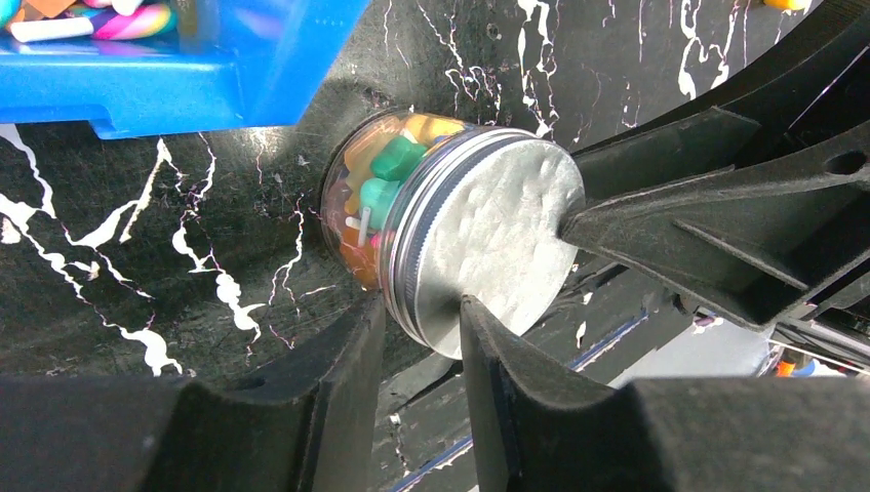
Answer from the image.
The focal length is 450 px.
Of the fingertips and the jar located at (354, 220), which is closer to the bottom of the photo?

The fingertips are nearer the bottom of the photo than the jar located at (354, 220).

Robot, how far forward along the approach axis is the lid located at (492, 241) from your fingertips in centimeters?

1.3 cm in the pointing direction.

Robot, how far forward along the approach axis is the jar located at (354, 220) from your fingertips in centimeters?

2.4 cm in the pointing direction.

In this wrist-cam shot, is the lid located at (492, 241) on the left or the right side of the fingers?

That's right.

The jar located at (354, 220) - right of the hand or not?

no

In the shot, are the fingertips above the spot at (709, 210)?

No.

